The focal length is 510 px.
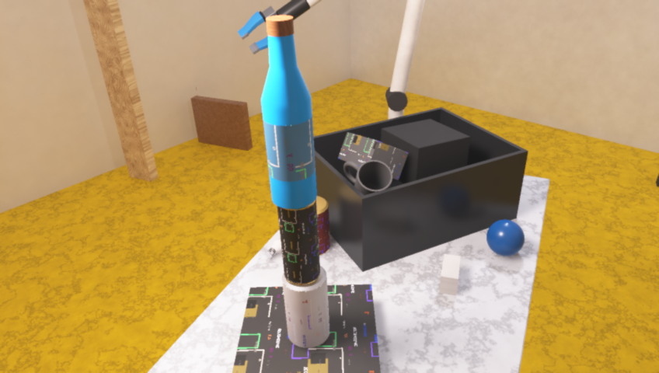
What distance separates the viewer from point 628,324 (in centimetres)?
208.6

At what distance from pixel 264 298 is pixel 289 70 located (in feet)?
1.48

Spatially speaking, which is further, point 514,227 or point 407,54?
point 407,54

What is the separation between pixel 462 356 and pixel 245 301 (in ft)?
1.30

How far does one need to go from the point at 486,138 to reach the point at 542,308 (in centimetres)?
132.1

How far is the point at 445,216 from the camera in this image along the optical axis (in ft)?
3.43

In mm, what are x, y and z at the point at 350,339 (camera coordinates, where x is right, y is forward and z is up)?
(32, 791, -240)

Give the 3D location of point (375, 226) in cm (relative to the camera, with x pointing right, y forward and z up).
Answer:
(8.9, 97.0, -7.7)

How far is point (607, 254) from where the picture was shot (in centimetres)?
248.6

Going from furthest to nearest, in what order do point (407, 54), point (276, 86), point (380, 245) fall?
point (407, 54) → point (380, 245) → point (276, 86)

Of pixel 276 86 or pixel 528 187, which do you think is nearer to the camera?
pixel 276 86

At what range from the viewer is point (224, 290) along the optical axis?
978 mm

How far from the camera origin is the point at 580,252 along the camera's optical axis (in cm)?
250.5

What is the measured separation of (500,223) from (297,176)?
55.0 centimetres

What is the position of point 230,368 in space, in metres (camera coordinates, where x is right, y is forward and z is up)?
(-0.159, 0.813, -0.292)

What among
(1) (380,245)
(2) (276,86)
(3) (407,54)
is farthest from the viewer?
(3) (407,54)

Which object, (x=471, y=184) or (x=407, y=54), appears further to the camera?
(x=407, y=54)

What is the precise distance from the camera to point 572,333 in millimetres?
2054

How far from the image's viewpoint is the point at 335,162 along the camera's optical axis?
1224mm

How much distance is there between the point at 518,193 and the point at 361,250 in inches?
15.51

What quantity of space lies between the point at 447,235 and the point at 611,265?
174.9 centimetres

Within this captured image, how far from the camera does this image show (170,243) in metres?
2.70

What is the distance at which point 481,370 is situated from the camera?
2.599ft
